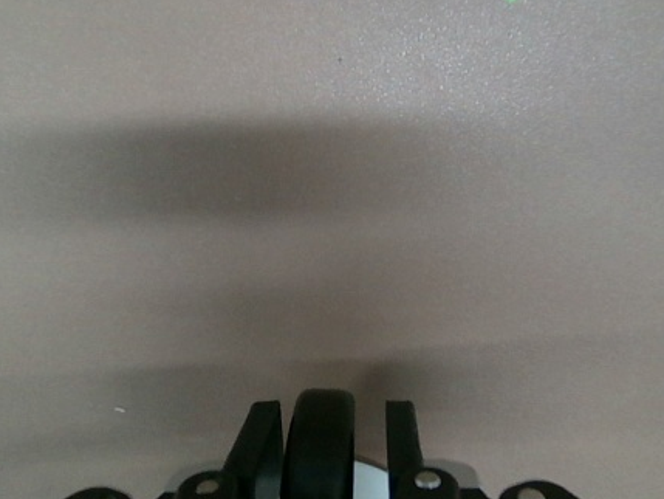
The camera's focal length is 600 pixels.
How far off is the point at <393, 488> from whoever took this picture?
A: 22cm
B: 12cm

B: 12cm

What's the distance to the point at <534, 79> from the camera position?
A: 17cm
B: 10cm
C: 4cm
D: 6cm

A: 17cm

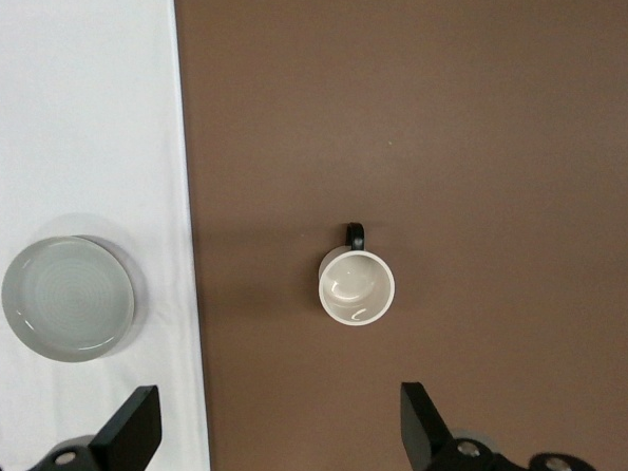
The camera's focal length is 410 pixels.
How far off is the point at <342, 191> from whoever took this picture?
A: 57cm
B: 27cm
C: 6cm
D: 13cm

A: 57cm

What's the distance to the point at <396, 164> from the camera position?
A: 117cm
B: 28cm
C: 13cm
D: 57cm

D: 57cm

